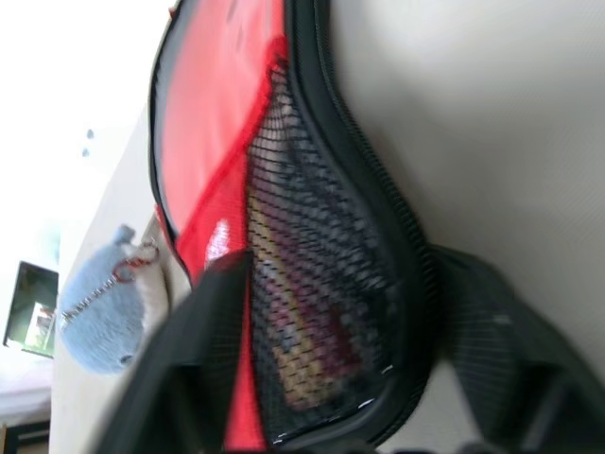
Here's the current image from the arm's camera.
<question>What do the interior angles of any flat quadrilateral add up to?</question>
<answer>They add up to 360 degrees.</answer>
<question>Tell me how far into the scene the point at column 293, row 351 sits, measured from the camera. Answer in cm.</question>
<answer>11.1</answer>
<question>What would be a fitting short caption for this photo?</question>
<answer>Gripper at a red and black mesh case</answer>
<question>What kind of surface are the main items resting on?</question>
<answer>A plain, light-coloured surface</answer>
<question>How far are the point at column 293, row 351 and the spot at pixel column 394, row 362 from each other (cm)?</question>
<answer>3.8</answer>
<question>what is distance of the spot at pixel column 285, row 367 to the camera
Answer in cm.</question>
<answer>11.2</answer>
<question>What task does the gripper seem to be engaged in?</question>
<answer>It seems to be grasping or reaching for a zippered case.</answer>
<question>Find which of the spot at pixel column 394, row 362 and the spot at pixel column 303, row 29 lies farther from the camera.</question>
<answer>spot at pixel column 303, row 29</answer>
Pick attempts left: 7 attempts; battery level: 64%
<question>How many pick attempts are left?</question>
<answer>7 attempts</answer>
